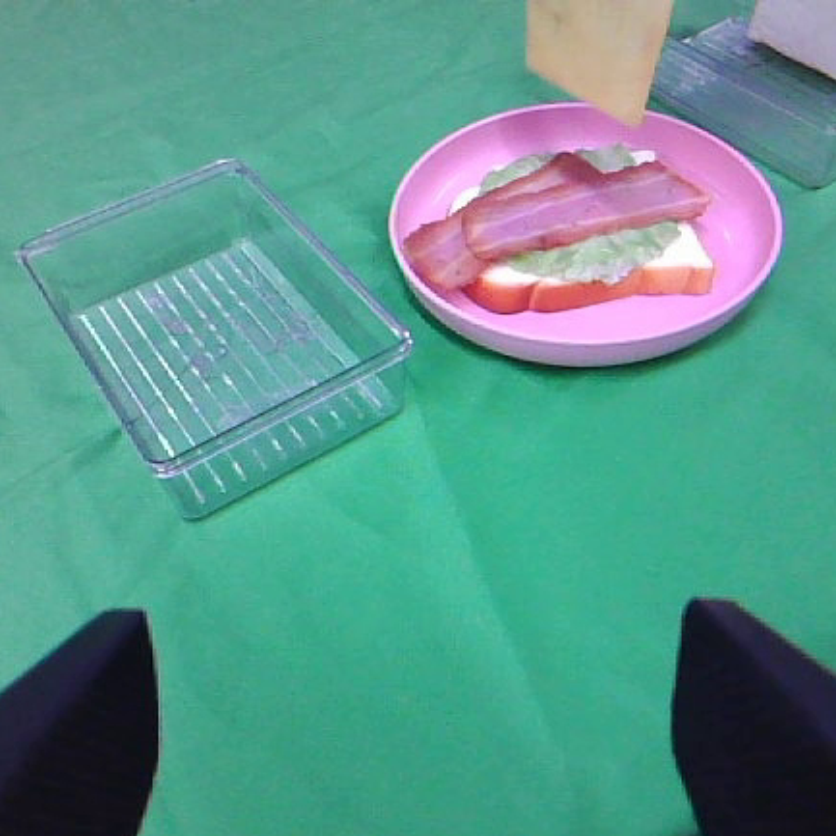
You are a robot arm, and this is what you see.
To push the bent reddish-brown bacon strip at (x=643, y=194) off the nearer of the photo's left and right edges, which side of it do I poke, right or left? left
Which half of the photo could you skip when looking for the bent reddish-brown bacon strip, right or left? left
